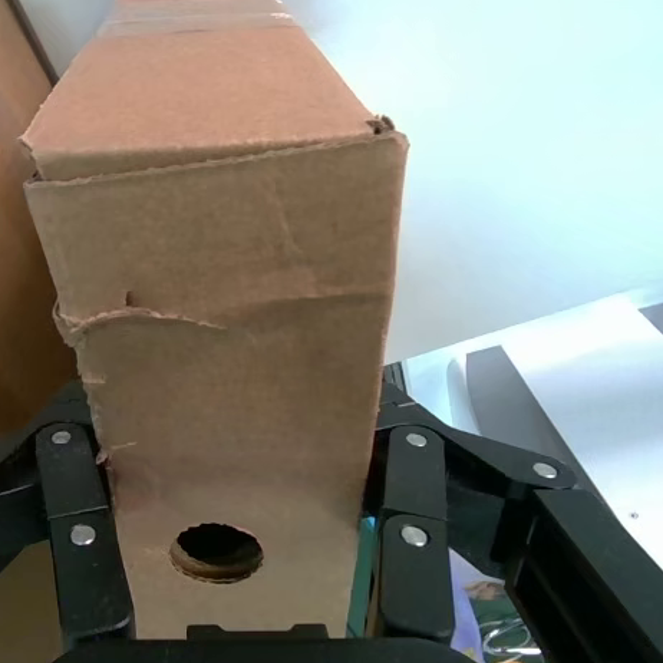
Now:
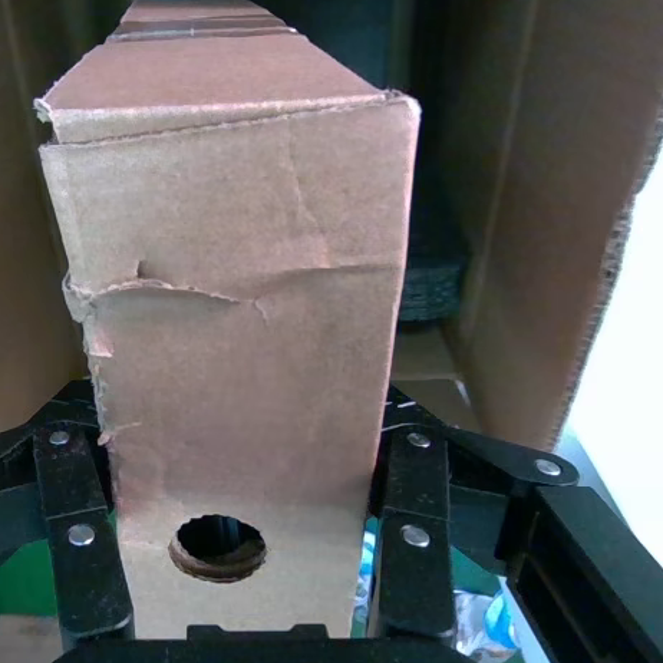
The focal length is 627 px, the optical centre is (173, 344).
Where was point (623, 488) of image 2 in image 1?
[568, 408]
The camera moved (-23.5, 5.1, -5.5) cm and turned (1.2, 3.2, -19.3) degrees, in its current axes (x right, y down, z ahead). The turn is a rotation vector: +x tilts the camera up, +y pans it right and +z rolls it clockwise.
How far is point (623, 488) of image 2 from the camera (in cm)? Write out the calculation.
Same point in image 1: (568, 408)
Lens distortion: small
Without the rotation = (568, 408) rotated by (-1.2, -3.2, 19.3) degrees = (479, 537)
Parallax in x = 479 - 623 = -144 px
Pixels from centre = 479 - 173 = 306 px
Depth = (focal length * move right - pixels from centre * move ahead) / parallax = (627 * (-23.5) - 306 * (-5.5)) / (-144) = (-14734.5 - (-1683)) / (-144) = -13051.5 / (-144) = 90.6 cm
